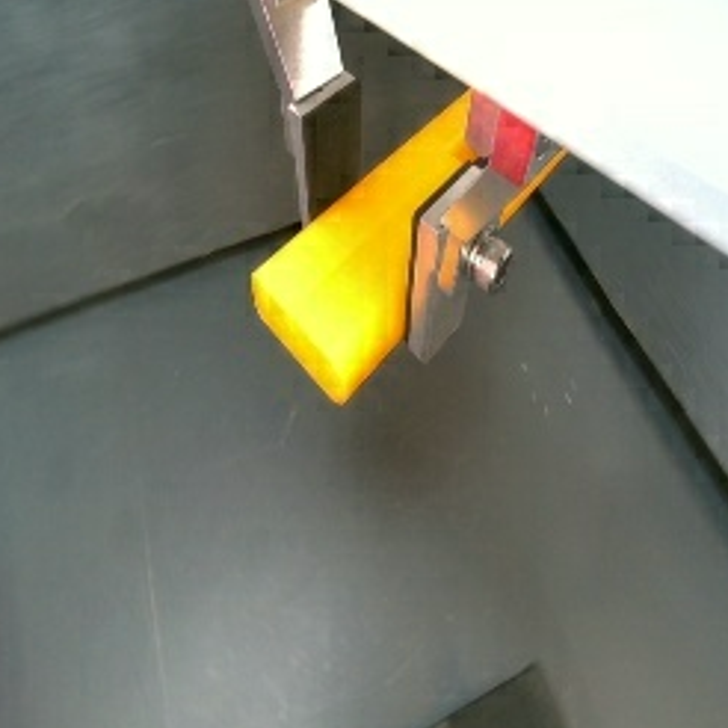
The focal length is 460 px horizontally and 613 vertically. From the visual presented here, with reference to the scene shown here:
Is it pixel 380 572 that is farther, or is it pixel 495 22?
pixel 380 572

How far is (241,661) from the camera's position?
18.5cm

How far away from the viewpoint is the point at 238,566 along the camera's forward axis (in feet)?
0.66

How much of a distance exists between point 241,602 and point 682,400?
0.21 m

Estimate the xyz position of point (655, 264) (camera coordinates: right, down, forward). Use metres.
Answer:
(0.149, -0.038, 0.236)

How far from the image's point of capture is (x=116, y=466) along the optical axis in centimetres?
21.9

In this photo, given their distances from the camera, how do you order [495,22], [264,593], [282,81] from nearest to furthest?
[495,22] < [282,81] < [264,593]

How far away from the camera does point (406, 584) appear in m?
0.20

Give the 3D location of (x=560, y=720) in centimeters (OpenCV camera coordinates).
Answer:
(6.3, 8.5, 14.7)

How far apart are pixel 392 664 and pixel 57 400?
19.2 centimetres

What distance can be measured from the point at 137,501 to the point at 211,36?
0.18 meters

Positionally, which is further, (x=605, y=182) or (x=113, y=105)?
(x=605, y=182)

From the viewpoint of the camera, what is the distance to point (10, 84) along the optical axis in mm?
224

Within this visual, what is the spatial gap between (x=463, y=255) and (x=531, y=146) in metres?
0.02

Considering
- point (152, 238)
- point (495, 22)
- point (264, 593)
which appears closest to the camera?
point (495, 22)

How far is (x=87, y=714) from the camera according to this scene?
17.7 centimetres

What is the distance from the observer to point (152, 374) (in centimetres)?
24.0

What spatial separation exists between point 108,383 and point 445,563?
18.3cm

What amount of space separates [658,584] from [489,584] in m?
0.07

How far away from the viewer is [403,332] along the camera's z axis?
138 mm

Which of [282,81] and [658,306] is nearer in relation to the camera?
[282,81]

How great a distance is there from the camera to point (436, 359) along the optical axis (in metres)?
0.24

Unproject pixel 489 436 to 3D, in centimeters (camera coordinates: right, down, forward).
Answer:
(6.1, 2.7, 22.6)
